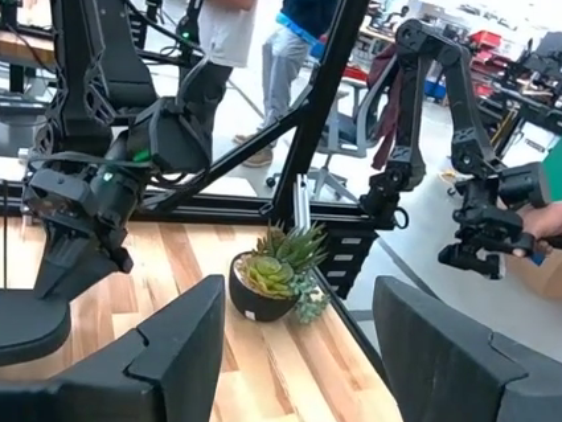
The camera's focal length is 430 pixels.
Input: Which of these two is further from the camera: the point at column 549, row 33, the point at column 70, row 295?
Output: The point at column 549, row 33
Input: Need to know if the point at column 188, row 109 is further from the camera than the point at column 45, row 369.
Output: Yes
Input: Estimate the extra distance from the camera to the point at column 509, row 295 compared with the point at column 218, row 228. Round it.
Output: 1.99 m
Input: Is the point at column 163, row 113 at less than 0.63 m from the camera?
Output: Yes
